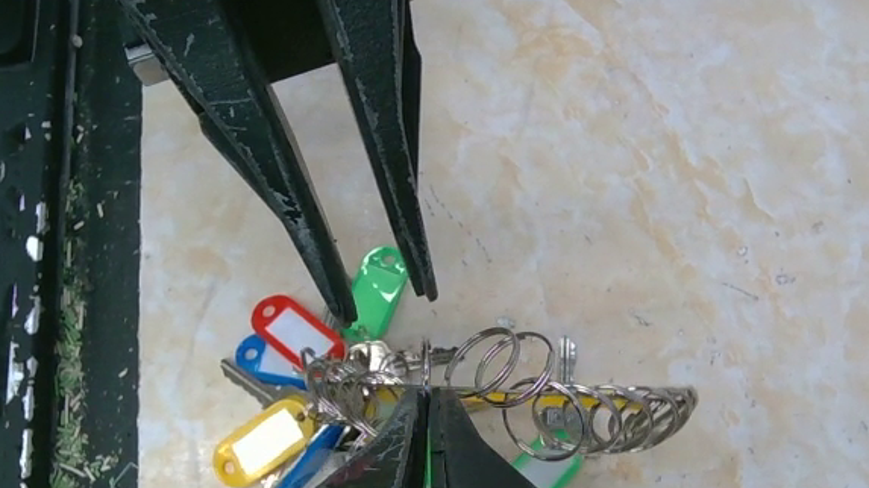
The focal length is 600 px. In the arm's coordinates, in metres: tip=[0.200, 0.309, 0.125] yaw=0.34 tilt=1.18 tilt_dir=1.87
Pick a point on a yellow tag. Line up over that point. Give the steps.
Yellow tag: pixel (278, 434)
Going straight down, the gripper lands at: (407, 446)
Error right in the picture ≈ -0.054 m
Error up in the picture ≈ 0.003 m
Picture right, in the arm's axes = (cos(yaw), sin(yaw)) = (cos(0.34), sin(0.34)) = (0.943, 0.333)
Picture up, in the arm's axes = (-sin(yaw), cos(yaw)) = (-0.333, 0.943)
Move = error right × picture right + error up × picture up = -0.054 × (0.943, 0.333) + 0.003 × (-0.333, 0.943) = (-0.052, -0.015) m
Goal = tip + move = (0.200, 0.309) + (-0.052, -0.015) = (0.148, 0.294) m
Distance to move = √((-0.052)² + (-0.015)²) = 0.054 m
Lined up before the move (within 0.02 m)? 0.054 ≥ 0.02, so no
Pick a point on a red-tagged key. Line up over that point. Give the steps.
Red-tagged key: pixel (288, 328)
Going straight down, the gripper lands at: (407, 446)
Error right in the picture ≈ -0.053 m
Error up in the picture ≈ 0.050 m
Picture right, in the arm's axes = (cos(yaw), sin(yaw)) = (cos(0.34), sin(0.34)) = (0.943, 0.333)
Picture up, in the arm's axes = (-sin(yaw), cos(yaw)) = (-0.333, 0.943)
Move = error right × picture right + error up × picture up = -0.053 × (0.943, 0.333) + 0.050 × (-0.333, 0.943) = (-0.067, 0.030) m
Goal = tip + move = (0.200, 0.309) + (-0.067, 0.030) = (0.133, 0.339) m
Distance to move = √((-0.067)² + 0.030²) = 0.073 m
Lined up before the move (within 0.02 m)? 0.073 ≥ 0.02, so no
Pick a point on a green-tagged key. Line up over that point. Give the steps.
Green-tagged key: pixel (379, 279)
Going straight down, the gripper lands at: (407, 446)
Error right in the picture ≈ -0.015 m
Error up in the picture ≈ 0.074 m
Picture right, in the arm's axes = (cos(yaw), sin(yaw)) = (cos(0.34), sin(0.34)) = (0.943, 0.333)
Picture up, in the arm's axes = (-sin(yaw), cos(yaw)) = (-0.333, 0.943)
Move = error right × picture right + error up × picture up = -0.015 × (0.943, 0.333) + 0.074 × (-0.333, 0.943) = (-0.039, 0.065) m
Goal = tip + move = (0.200, 0.309) + (-0.039, 0.065) = (0.161, 0.374) m
Distance to move = √((-0.039)² + 0.065²) = 0.076 m
Lined up before the move (within 0.02 m)? 0.076 ≥ 0.02, so no
